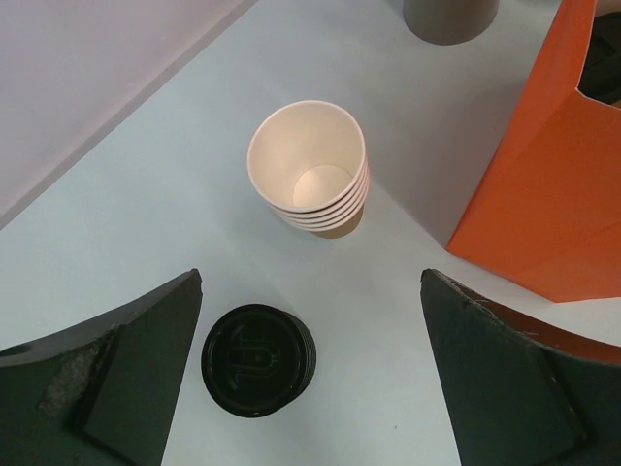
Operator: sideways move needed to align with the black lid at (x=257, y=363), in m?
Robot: 0.046 m to the left
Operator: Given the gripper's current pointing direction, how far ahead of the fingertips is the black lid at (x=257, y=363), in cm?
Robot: 3.9 cm
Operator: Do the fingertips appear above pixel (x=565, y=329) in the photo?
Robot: yes
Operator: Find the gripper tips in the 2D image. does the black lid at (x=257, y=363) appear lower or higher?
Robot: lower
